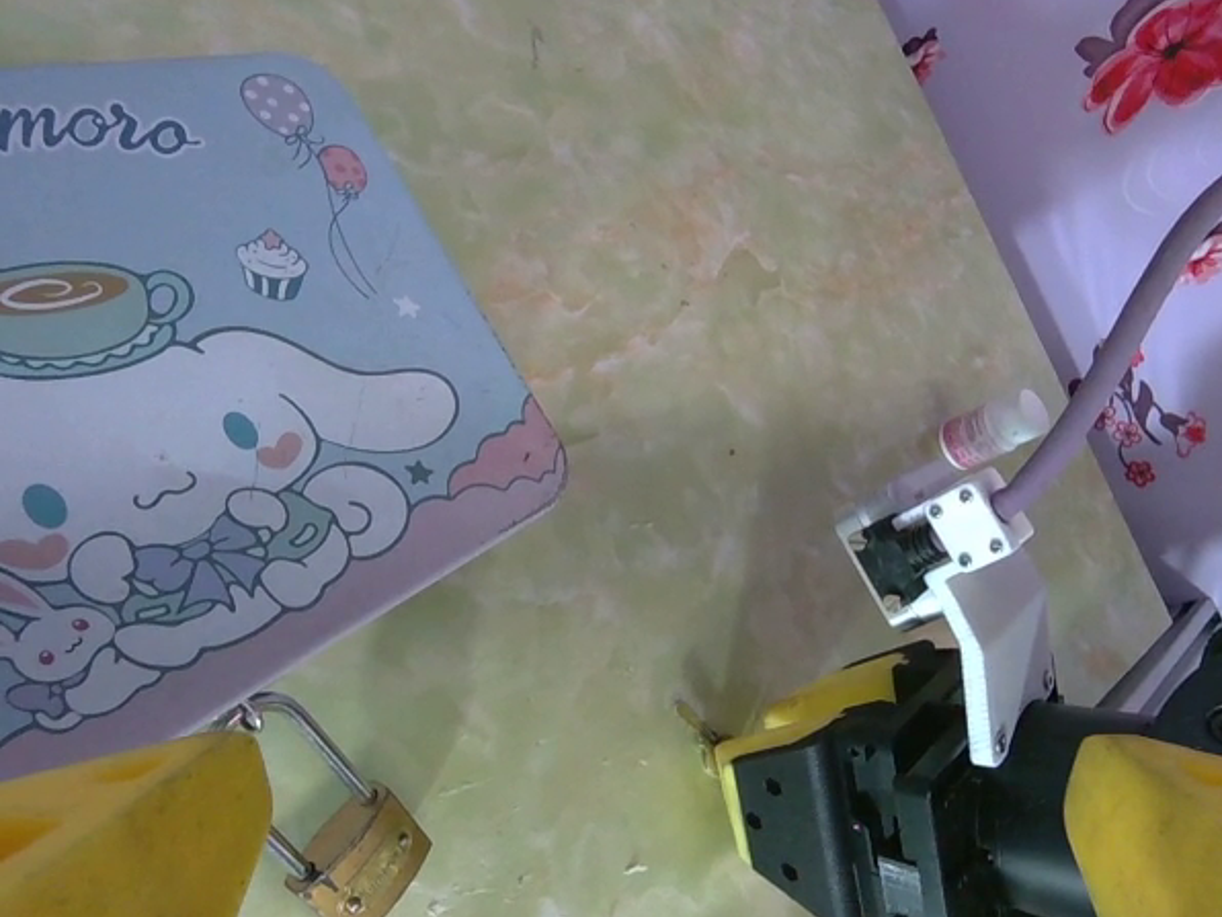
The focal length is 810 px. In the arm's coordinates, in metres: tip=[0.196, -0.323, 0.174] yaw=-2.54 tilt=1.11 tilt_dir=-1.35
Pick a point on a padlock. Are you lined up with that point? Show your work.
Padlock: pixel (365, 860)
Spot straight below the gripper: (303, 806)
Error right in the picture ≈ 0.012 m
Error up in the picture ≈ -0.013 m
Picture right, in the arm's axes = (cos(yaw), sin(yaw)) = (cos(-2.54), sin(-2.54)) = (-0.824, -0.566)
Picture up, in the arm's axes = (-sin(yaw), cos(yaw)) = (0.566, -0.824)
Move = error right × picture right + error up × picture up = 0.012 × (-0.824, -0.566) + (-0.013) × (0.566, -0.824) = (-0.017, 0.004) m
Goal = tip + move = (0.196, -0.323) + (-0.017, 0.004) = (0.179, -0.319) m
Distance to move = √((-0.017)² + 0.004²) = 0.017 m
Lined up (within 0.02 m)? 0.017 < 0.02, so yes
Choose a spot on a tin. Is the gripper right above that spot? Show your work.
Tin: pixel (247, 394)
Spot straight below the gripper: (303, 806)
Error right in the picture ≈ -0.046 m
Error up in the picture ≈ 0.071 m
Picture right, in the arm's axes = (cos(yaw), sin(yaw)) = (cos(-2.54), sin(-2.54)) = (-0.824, -0.566)
Picture up, in the arm's axes = (-sin(yaw), cos(yaw)) = (0.566, -0.824)
Move = error right × picture right + error up × picture up = -0.046 × (-0.824, -0.566) + 0.071 × (0.566, -0.824) = (0.078, -0.032) m
Goal = tip + move = (0.196, -0.323) + (0.078, -0.032) = (0.274, -0.355) m
Distance to move = √(0.078² + (-0.032)²) = 0.084 m
Lined up (within 0.02 m)? 0.084 ≥ 0.02, so no
